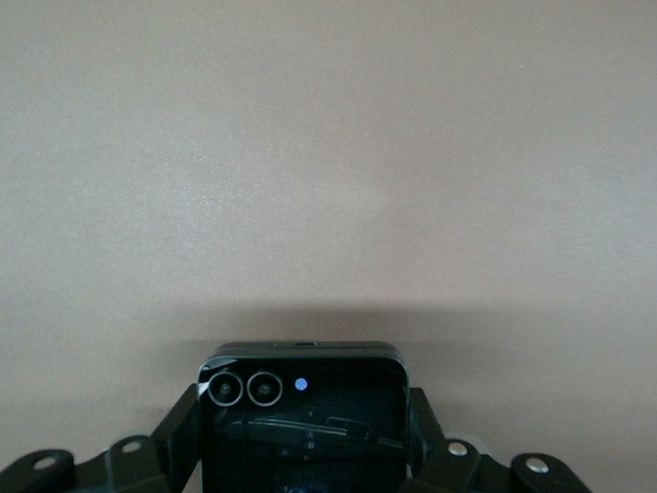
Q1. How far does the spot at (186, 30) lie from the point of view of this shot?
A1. around 17.9 cm

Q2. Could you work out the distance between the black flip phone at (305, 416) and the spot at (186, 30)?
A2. around 17.2 cm

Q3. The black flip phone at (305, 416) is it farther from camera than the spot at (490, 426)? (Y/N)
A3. N

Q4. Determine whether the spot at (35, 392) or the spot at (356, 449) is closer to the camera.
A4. the spot at (356, 449)

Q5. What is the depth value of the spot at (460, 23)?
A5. around 19.0 cm

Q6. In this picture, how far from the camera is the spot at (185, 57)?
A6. around 17.8 cm

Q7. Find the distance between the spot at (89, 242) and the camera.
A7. around 17.2 cm

